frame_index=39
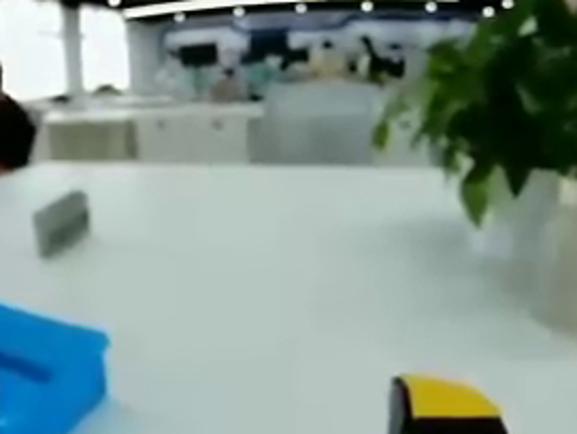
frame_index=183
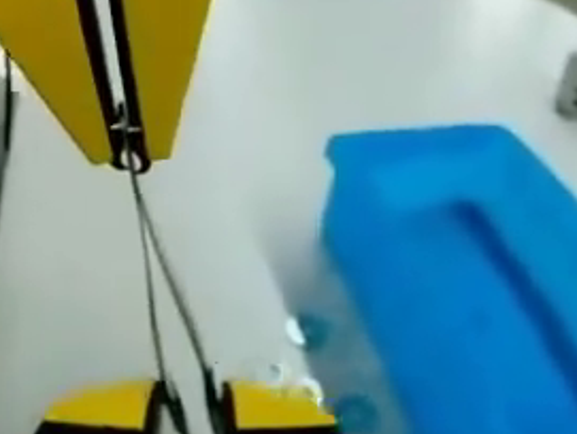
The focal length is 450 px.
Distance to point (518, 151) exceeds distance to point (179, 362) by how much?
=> Approx. 5.8 centimetres
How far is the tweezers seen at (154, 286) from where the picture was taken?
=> Approx. 19.2 centimetres
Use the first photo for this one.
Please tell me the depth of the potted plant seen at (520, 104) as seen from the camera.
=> Approx. 43.0 centimetres
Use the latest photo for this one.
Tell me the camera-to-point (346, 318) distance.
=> Approx. 19.7 centimetres
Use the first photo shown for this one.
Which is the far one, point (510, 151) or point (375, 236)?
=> Point (375, 236)
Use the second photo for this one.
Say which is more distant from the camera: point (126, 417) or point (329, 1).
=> Point (329, 1)
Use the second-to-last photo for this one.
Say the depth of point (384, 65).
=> Approx. 472.2 centimetres
